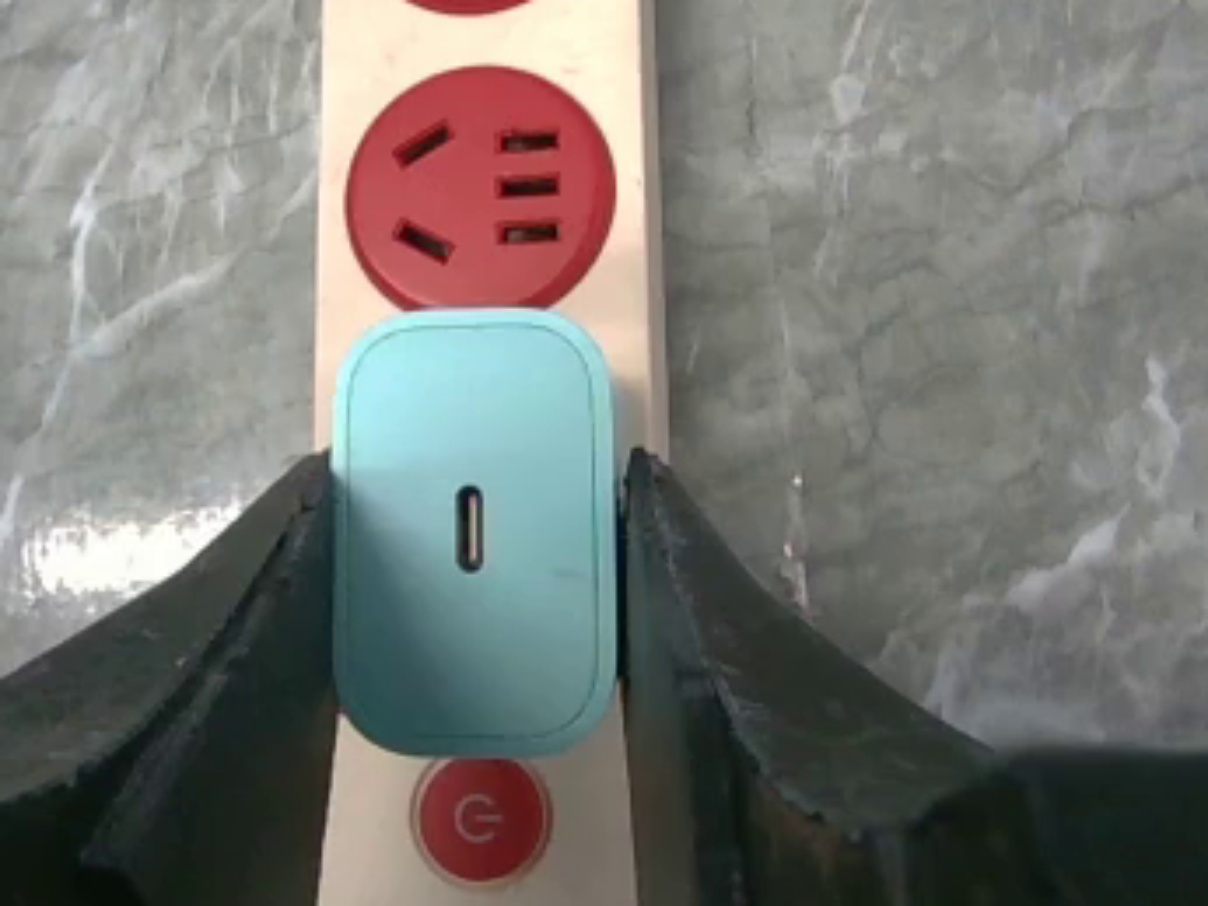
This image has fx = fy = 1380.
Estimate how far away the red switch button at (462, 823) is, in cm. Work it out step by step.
Real size ≈ 1.7 cm
Opposite edges: (414, 823), (551, 823)
Size in the image = 551 - 414 = 137 px
Distance from the camera = focal length * real size / size in the image = 1380 * 1.7 / 137 = 17.1 cm
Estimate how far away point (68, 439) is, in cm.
21.5
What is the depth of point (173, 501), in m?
0.21
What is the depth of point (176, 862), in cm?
8.2
